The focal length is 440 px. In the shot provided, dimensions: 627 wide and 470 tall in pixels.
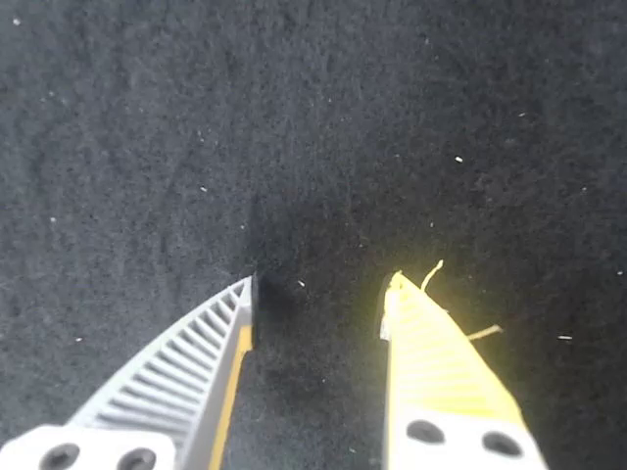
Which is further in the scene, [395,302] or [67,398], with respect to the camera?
[67,398]

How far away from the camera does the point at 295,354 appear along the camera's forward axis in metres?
0.13

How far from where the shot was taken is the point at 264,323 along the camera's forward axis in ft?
0.41

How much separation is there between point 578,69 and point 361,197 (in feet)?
0.20

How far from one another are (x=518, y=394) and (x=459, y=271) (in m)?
0.04

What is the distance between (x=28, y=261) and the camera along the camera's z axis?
0.12 meters

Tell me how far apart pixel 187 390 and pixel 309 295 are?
0.156 feet

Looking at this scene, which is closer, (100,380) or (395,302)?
(395,302)

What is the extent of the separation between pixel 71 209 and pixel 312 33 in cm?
7.9

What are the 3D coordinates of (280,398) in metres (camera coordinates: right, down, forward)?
(-0.006, 0.049, 0.129)

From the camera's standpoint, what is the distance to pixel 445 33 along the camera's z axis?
0.11 metres

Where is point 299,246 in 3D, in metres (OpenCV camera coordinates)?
(-0.001, 0.005, 0.121)

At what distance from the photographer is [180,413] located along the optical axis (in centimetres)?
7.8

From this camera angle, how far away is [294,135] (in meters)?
0.12

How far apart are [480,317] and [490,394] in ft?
0.14

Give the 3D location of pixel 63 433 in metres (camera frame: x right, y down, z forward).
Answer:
(-0.037, 0.032, 0.070)

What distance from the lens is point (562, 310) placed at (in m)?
0.12

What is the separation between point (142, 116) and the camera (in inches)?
4.59

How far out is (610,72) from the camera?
0.11 m
